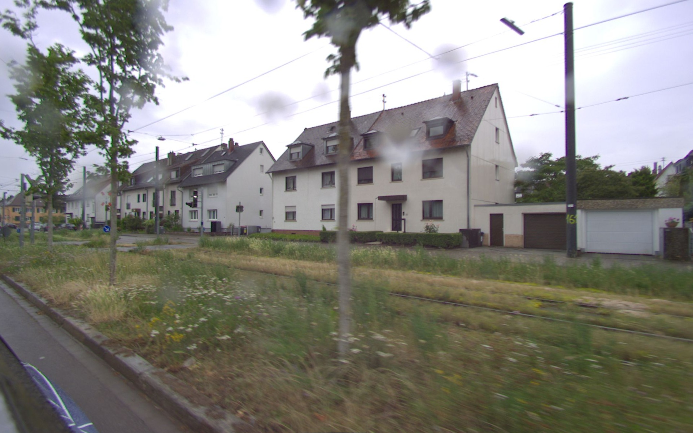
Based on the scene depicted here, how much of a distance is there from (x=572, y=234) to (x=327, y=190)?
61.9 feet

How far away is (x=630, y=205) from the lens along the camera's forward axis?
1671 cm

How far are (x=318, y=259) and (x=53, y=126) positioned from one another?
30.7 ft

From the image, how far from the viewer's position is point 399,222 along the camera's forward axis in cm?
2630

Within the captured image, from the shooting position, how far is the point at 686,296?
24.3 ft

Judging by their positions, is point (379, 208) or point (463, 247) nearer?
point (463, 247)

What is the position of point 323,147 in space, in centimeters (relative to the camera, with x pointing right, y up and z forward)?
(-160, 606, 3325)

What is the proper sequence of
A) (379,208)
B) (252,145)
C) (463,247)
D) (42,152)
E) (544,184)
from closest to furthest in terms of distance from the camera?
(42,152) → (463,247) → (379,208) → (544,184) → (252,145)

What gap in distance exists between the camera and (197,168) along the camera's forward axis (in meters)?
46.5

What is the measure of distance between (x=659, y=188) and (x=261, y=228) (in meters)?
38.0

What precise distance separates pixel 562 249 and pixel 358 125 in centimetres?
2140

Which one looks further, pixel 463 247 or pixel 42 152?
pixel 463 247

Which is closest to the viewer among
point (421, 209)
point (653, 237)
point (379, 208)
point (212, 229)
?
point (653, 237)

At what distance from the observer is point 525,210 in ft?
69.6

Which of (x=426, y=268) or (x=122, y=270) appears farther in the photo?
(x=426, y=268)

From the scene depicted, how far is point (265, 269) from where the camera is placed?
38.3ft

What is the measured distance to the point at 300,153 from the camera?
3410 centimetres

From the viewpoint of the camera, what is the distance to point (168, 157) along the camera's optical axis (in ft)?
190

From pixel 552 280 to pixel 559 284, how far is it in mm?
378

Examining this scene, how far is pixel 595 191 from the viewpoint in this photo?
2218 centimetres

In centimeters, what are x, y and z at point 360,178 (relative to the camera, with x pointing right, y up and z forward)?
(158, 289, 2870)

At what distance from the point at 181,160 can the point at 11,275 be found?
52.6 metres

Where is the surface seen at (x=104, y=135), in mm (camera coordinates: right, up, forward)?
(-4309, 1403, 6553)
